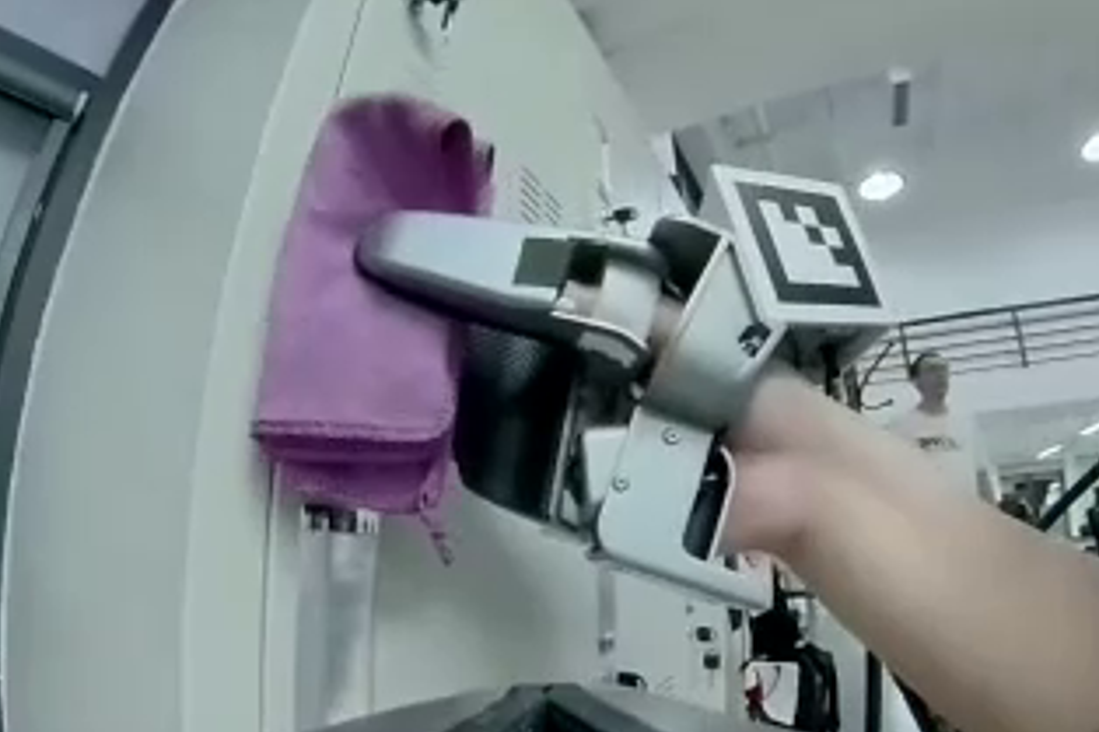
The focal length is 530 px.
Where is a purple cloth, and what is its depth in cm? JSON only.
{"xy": [365, 369], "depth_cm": 16.4}
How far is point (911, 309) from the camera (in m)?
5.835
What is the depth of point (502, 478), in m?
0.205
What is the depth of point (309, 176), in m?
0.172
